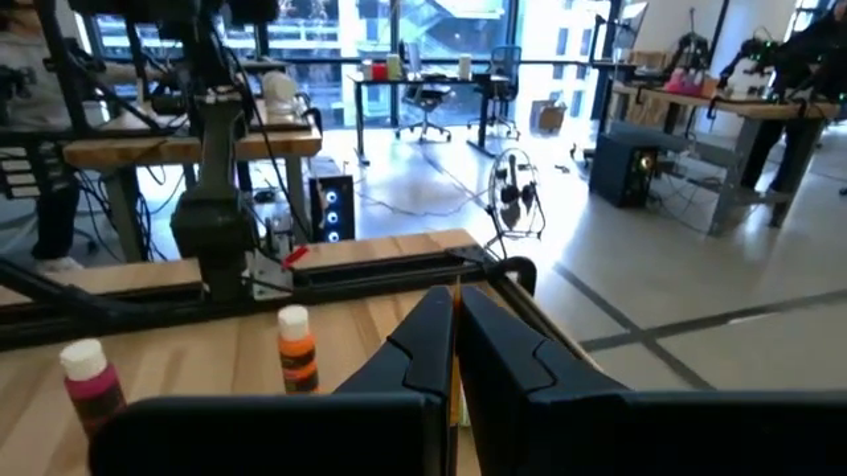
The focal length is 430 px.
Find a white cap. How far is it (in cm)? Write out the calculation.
Position in the image: (81, 357)
Edges: (77, 343), (90, 379)
Apparent span = √((90 - 77)² + (379 - 343)²) = 38 px
Physical span ≈ 3.1 cm
Depth = focal length × physical span / apparent span = 430 × 3.1 / 38 = 35.1 cm
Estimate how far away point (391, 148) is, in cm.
451.7
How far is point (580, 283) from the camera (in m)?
2.239
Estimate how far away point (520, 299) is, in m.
0.579
